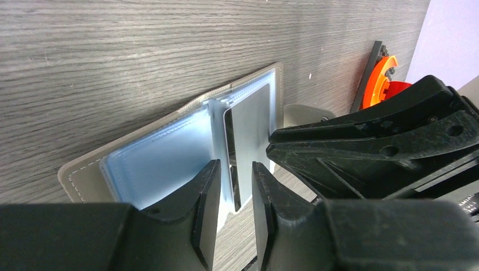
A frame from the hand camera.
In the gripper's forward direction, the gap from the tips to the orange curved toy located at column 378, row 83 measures 18.3 centimeters.
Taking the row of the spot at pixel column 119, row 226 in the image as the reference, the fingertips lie above it.
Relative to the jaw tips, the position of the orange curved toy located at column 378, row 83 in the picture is higher.
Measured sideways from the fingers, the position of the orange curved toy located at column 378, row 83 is 19.1 centimeters right.
